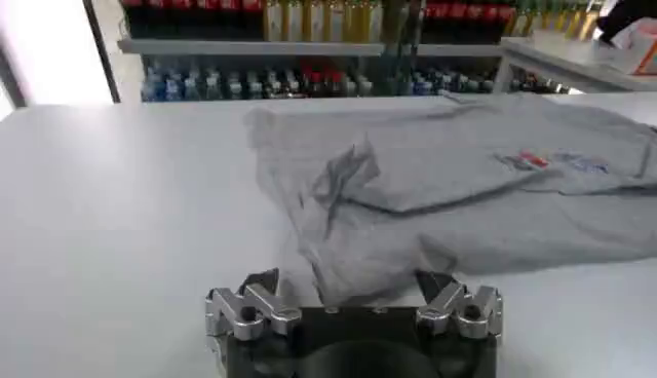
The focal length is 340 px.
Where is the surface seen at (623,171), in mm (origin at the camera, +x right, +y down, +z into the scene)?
(342, -26, 391)

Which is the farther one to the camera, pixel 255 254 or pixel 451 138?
pixel 451 138

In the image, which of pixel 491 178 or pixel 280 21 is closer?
pixel 491 178

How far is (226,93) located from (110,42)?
367mm

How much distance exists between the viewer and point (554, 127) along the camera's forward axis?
48.9 cm

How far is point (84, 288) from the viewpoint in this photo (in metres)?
0.22

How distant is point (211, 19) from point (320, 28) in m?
0.36

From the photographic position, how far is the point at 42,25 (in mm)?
1474

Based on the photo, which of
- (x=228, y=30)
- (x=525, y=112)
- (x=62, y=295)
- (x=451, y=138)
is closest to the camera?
(x=62, y=295)

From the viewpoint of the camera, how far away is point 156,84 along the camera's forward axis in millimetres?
1197

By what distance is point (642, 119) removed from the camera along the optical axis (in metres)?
0.56

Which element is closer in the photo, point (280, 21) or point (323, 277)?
point (323, 277)

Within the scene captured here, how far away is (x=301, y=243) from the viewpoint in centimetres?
25.6

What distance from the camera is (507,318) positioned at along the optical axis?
8.51 inches

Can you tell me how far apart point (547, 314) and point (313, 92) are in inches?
45.65

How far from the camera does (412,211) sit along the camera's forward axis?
29.5cm

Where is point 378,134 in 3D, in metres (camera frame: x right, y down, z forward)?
(0.062, -0.075, 0.429)

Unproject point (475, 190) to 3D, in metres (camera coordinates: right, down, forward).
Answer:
(0.140, -0.003, 0.323)

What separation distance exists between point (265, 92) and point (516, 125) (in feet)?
3.13

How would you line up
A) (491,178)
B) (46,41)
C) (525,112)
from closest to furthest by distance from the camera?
(491,178), (525,112), (46,41)

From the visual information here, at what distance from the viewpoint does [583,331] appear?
212mm

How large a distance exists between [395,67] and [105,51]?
3.034 feet

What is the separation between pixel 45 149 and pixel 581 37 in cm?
183.3
